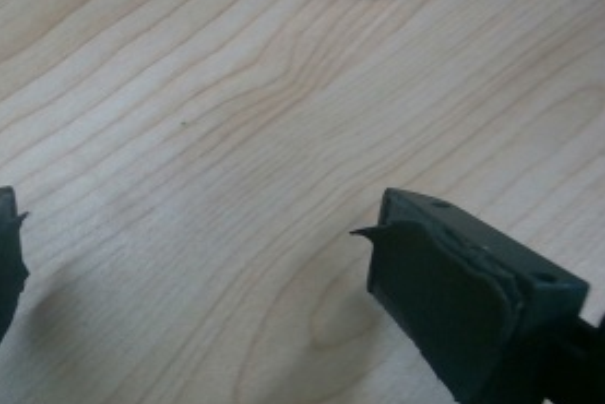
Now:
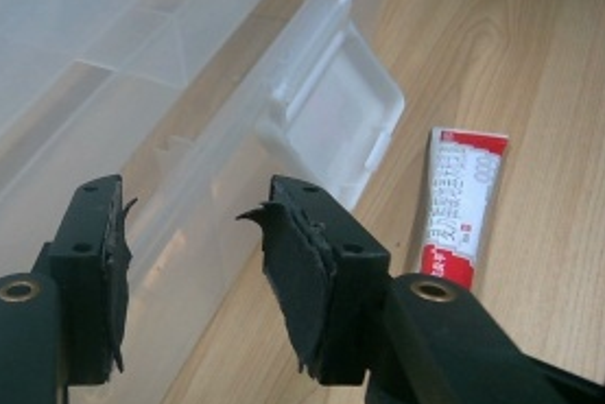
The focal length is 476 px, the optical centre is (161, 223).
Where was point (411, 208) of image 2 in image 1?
out of view
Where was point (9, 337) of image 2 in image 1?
on the gripper
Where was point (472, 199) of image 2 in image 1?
out of view
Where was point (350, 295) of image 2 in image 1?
on the gripper
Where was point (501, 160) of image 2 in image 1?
out of view
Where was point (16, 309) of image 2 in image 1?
on the gripper
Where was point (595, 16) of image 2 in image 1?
out of view
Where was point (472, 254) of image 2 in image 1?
out of view
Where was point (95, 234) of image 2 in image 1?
on the gripper
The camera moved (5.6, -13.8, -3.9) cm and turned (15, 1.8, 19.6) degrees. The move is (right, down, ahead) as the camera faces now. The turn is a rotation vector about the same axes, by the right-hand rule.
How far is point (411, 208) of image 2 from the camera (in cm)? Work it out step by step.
In image 1: out of view, so can't triangulate
Depth by eye ≈ 23.3 cm
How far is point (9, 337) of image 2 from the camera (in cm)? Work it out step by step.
In image 1: it moves with the camera, so can't triangulate
Depth by eye ≈ 6.5 cm
